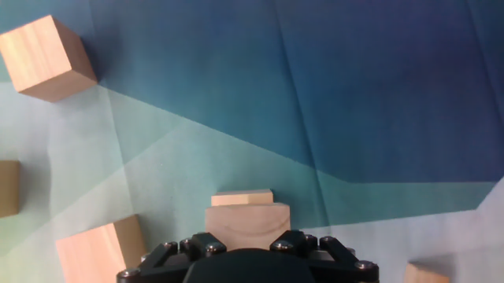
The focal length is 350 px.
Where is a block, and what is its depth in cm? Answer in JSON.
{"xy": [48, 64], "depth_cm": 34.8}
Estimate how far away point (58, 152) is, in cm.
40.0
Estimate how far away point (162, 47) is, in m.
0.411
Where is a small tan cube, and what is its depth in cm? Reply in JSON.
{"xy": [9, 166], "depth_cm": 38.3}
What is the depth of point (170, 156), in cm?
40.0
